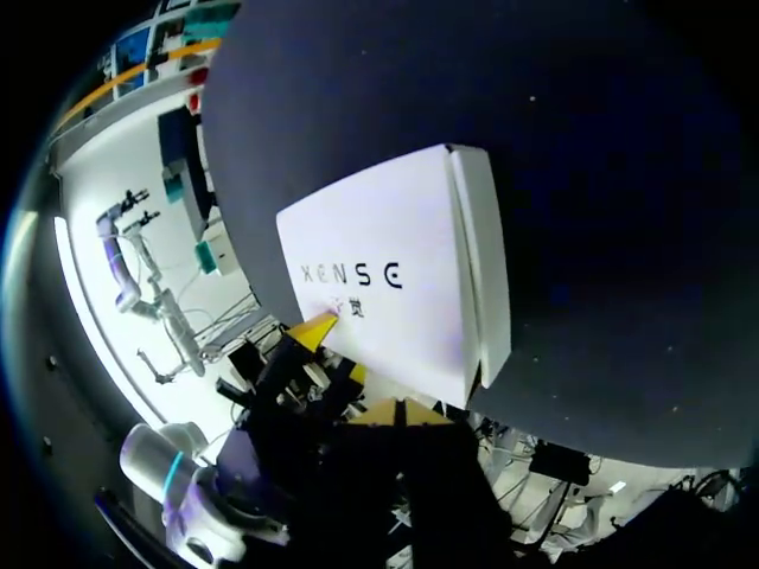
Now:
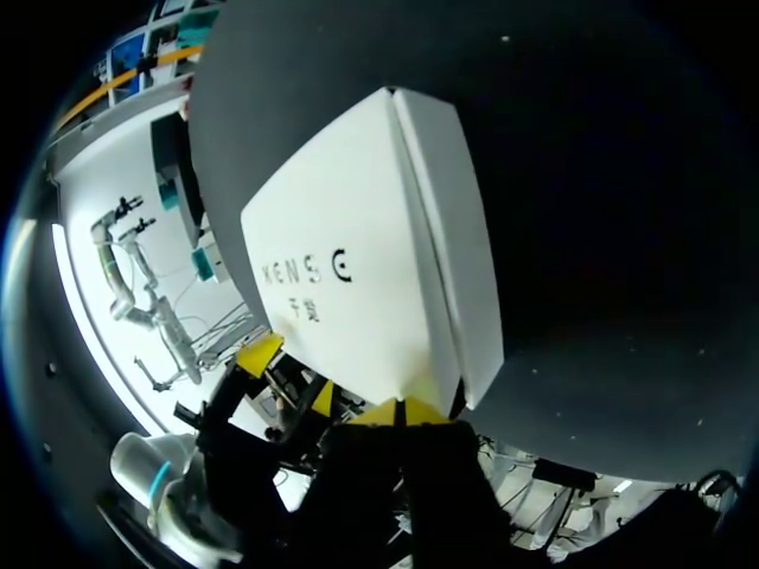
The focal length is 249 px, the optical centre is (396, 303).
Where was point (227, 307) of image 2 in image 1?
[231, 300]
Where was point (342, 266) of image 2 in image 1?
[394, 275]
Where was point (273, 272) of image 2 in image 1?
[316, 272]
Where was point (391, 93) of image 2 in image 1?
[449, 151]
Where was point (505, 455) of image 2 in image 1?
[503, 449]
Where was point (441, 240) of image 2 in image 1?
[477, 261]
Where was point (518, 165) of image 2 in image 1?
[531, 203]
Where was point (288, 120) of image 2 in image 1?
[327, 134]
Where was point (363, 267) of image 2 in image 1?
[413, 278]
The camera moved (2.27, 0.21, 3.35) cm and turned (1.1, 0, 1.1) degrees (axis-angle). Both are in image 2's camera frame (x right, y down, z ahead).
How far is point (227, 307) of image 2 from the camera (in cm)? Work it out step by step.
In image 1: (231, 300)
Lens distortion: too large to triangulate
Depth by eye ≈ 251.0 cm
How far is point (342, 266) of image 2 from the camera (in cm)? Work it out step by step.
In image 1: (394, 275)
Lens distortion: small
With the camera's turn undone = (394, 275) rotated by (-1.1, 0, -1.1) degrees = (394, 280)
Disparity in x = 394 − 342 = 52 px
Pixels from centre = 394 − 396 = -2 px
Depth = (focal length × move right − pixels from centre × move ahead) ÷ disparity = (249 × 2.27 − (-2) × 3.35) ÷ 52 = (565.23 − (-6.7)) ÷ 52 = 571.93 ÷ 52 = 11.0 cm
